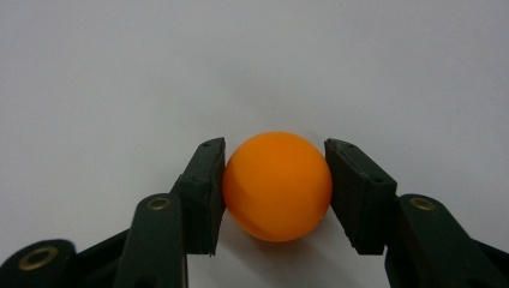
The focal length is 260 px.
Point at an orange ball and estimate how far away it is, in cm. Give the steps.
Pixel: (277, 179)
Endpoints: (277, 132), (277, 241)
Span in the image = 241 - 132 = 109 px
Actual span ≈ 3.3 cm
Depth = focal length · actual span / span in the image = 260 · 3.3 / 109 = 7.9 cm
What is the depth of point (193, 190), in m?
0.069
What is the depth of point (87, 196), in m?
0.113
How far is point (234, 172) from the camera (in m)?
0.080
